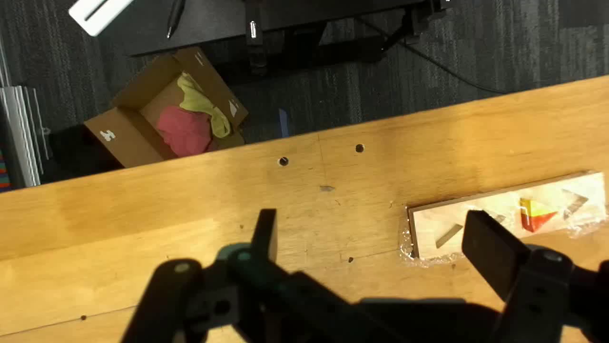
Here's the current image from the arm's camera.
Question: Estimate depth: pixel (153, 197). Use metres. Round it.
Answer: 0.35 metres.

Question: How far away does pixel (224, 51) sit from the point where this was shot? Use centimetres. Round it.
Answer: 119 centimetres.

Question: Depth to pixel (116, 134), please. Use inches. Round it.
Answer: 39 inches.

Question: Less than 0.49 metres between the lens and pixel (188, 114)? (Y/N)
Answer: N.

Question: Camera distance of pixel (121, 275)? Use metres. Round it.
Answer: 0.36 metres.

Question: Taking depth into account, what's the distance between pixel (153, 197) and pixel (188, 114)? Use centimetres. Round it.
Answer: 88 centimetres.

